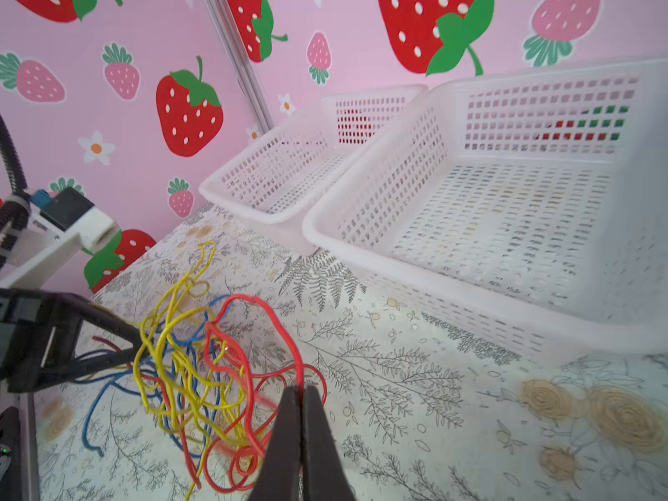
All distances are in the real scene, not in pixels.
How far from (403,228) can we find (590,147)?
0.237 m

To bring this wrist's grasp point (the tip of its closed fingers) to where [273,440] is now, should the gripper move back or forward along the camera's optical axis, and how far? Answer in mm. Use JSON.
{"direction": "back", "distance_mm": 25}

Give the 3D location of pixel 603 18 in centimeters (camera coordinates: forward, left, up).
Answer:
(36.4, -31.6, 25.8)

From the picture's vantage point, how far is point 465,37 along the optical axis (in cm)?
44.6

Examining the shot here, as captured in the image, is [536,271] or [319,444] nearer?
[319,444]

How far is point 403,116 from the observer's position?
399mm

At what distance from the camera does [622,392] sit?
0.740 feet

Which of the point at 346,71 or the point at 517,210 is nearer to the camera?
the point at 517,210

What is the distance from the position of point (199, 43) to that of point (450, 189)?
2.175 ft

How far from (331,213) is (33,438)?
1.553 feet

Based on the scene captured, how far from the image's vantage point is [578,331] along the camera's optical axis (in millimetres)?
158

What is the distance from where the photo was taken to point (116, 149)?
55.5cm

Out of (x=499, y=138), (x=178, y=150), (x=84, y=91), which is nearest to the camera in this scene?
(x=499, y=138)

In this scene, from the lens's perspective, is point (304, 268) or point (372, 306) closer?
point (372, 306)

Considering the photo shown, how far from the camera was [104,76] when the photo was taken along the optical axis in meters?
0.510

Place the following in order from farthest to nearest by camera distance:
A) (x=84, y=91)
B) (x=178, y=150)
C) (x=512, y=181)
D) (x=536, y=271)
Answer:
(x=178, y=150)
(x=84, y=91)
(x=512, y=181)
(x=536, y=271)

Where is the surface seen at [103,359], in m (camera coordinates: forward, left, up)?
(0.212, 0.190, -0.084)

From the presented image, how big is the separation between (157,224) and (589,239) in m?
0.778

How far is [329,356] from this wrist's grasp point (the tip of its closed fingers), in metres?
0.214

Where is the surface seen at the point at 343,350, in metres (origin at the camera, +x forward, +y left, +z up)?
(0.301, -0.008, -0.099)

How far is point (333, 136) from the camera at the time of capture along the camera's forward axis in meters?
0.630

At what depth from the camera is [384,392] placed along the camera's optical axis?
26.4cm

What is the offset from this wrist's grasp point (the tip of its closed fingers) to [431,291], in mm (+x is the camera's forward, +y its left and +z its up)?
(105, -77, 23)

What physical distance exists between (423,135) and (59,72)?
65.8cm

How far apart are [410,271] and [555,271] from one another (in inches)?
6.94

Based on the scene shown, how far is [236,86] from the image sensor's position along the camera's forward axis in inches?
28.93

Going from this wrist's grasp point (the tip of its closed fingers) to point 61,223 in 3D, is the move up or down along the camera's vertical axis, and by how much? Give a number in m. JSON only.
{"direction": "up", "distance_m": 0.069}
